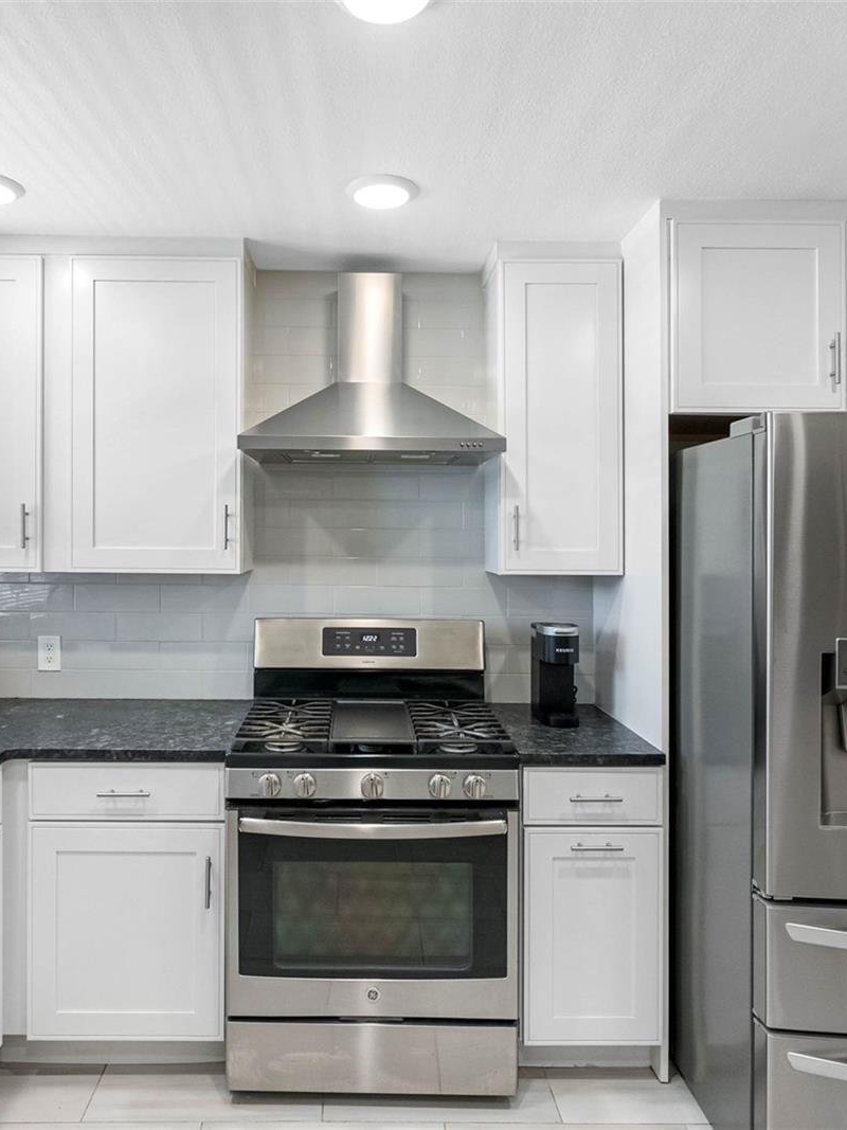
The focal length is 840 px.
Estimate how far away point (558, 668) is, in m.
2.586
